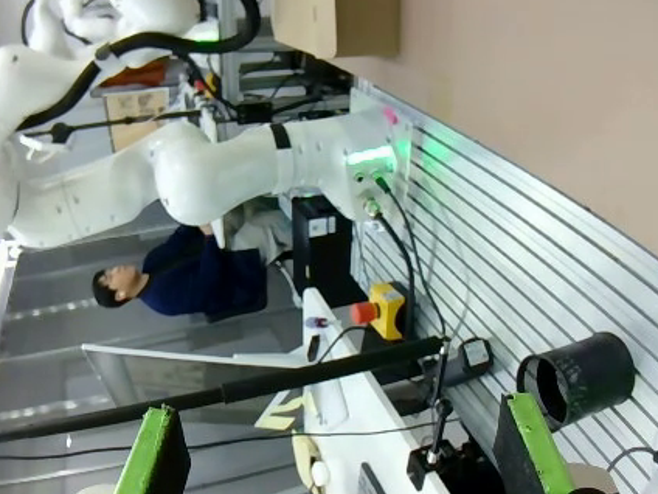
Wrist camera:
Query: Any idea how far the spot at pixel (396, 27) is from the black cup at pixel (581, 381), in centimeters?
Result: Around 41.5cm, point to point.
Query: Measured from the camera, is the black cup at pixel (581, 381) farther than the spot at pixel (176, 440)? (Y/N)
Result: Y
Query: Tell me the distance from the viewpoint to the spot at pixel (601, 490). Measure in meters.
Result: About 0.095m.
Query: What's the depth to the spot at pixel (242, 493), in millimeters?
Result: It's about 2904mm away.
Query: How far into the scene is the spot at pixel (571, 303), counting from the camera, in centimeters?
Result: 59.6cm from the camera.
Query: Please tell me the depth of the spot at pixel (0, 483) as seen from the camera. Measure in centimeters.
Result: Maybe 267.5cm.
